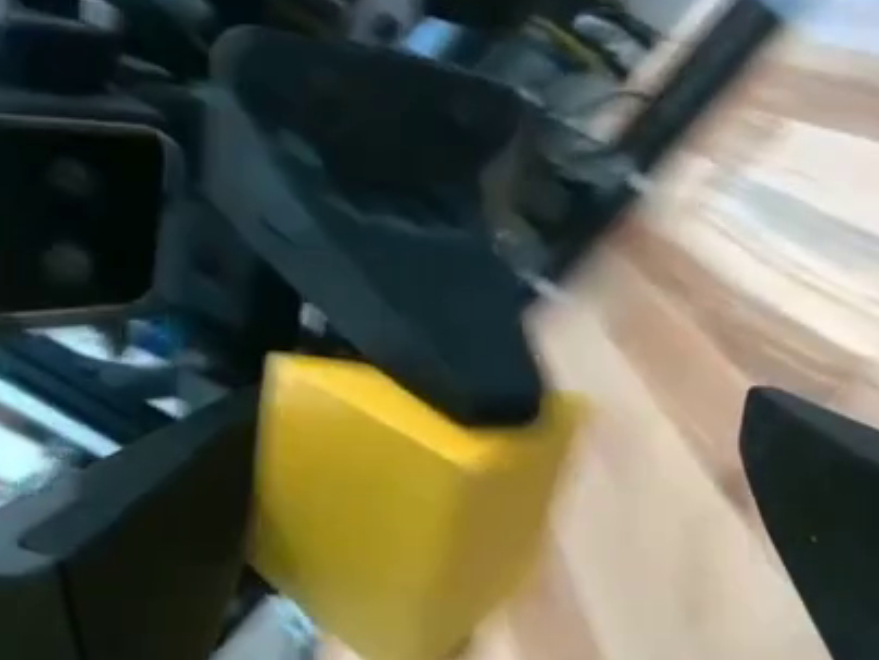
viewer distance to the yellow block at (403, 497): 8 cm.
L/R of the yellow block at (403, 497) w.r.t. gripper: Left.
